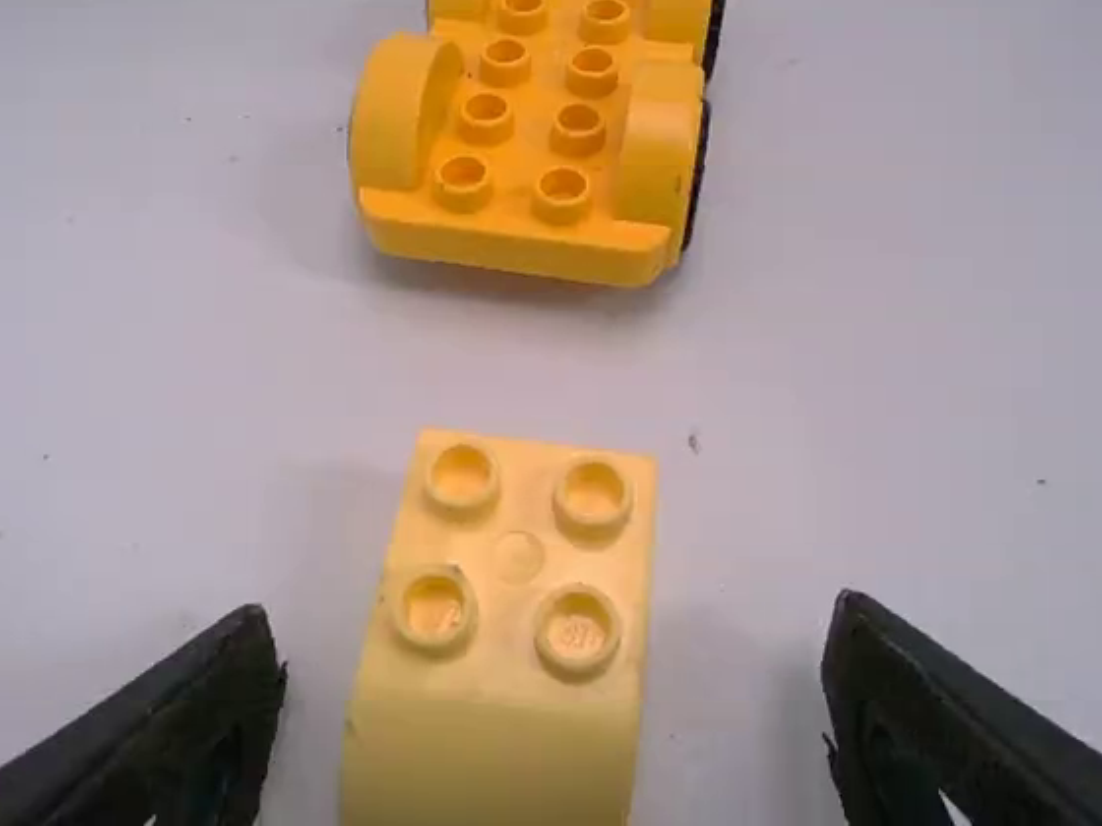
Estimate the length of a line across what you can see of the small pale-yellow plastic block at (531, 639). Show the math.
Real span: about 3.0 cm
Edge pixels: (368, 625), (646, 649)
Span in the image = sqrt((646 - 368)^2 + (649 - 625)^2) = 279 px
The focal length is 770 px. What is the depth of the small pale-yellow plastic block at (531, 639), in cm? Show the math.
Distance from the camera = focal length * real span / span in the image = 770 * 3.0 / 279 = 8.3 cm
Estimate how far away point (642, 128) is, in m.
0.115
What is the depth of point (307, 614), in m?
0.107
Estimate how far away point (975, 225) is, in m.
0.147
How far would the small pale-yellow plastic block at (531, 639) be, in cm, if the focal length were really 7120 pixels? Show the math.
Distance from the camera = focal length * real span / span in the image = 7120 * 3.0 / 279 = 76.6 cm
